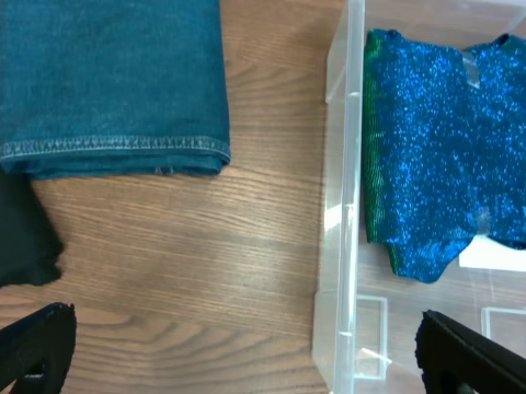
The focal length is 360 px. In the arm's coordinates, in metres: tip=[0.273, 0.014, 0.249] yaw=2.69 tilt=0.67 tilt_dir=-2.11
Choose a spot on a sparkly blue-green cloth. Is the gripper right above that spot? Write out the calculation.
Sparkly blue-green cloth: at (468, 176)
Going straight down, the gripper lands at: (224, 289)
Error right in the image ≈ 0.228 m
Error up in the image ≈ 0.106 m
Image right, in the arm's axes = (cos(yaw), sin(yaw)) = (cos(2.69), sin(2.69)) = (-0.900, 0.436)
Image up, in the arm's axes = (-sin(yaw), cos(yaw)) = (-0.436, -0.900)
Move = error right · image right + error up · image up = 0.228 · (-0.900, 0.436) + 0.106 · (-0.436, -0.900) = (-0.251, 0.004) m
New position = tip + move = (0.273, 0.014) + (-0.251, 0.004) = (0.022, 0.018) m
Distance to move = √((-0.251)² + 0.004²) = 0.251 m
Lined up (within 0.02 m)? 0.251 ≥ 0.02, so no
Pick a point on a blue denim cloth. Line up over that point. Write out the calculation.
Blue denim cloth: at (113, 105)
Going straight down, the gripper lands at: (224, 289)
Error right in the image ≈ -0.104 m
Error up in the image ≈ 0.159 m
Image right, in the arm's axes = (cos(yaw), sin(yaw)) = (cos(2.69), sin(2.69)) = (-0.900, 0.436)
Image up, in the arm's axes = (-sin(yaw), cos(yaw)) = (-0.436, -0.900)
Move = error right · image right + error up · image up = -0.104 · (-0.900, 0.436) + 0.159 · (-0.436, -0.900) = (0.024, -0.188) m
New position = tip + move = (0.273, 0.014) + (0.024, -0.188) = (0.297, -0.174) m
Distance to move = √(0.024² + (-0.188)²) = 0.190 m
Lined up already (within 0.02 m)? 0.190 ≥ 0.02, so no
